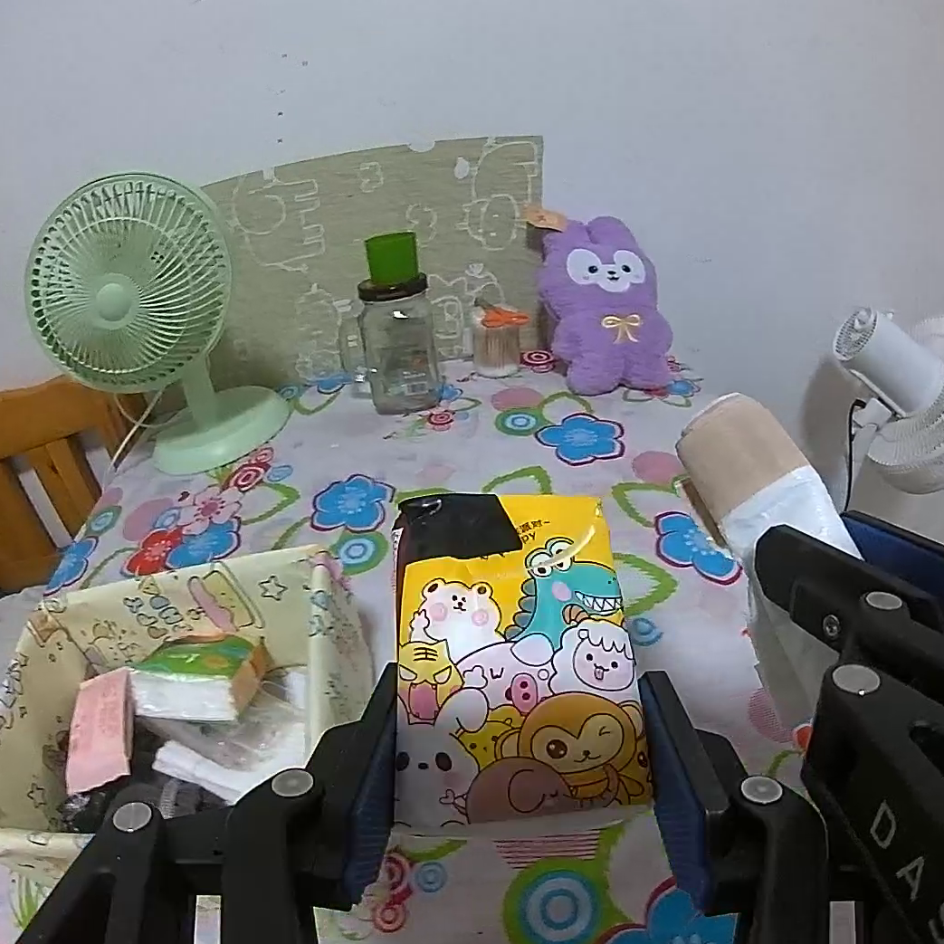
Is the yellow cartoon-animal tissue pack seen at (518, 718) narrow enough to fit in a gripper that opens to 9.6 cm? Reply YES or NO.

YES

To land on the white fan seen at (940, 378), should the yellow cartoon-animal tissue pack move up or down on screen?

up

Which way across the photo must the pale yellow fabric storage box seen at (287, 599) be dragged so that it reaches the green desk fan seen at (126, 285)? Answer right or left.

left

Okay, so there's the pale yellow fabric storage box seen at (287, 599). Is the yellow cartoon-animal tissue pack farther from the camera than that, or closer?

closer

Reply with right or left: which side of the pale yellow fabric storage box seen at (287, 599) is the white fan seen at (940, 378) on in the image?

right

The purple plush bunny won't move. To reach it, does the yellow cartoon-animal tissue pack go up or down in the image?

up

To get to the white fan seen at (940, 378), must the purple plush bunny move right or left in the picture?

right

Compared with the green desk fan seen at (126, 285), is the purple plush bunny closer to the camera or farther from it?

farther

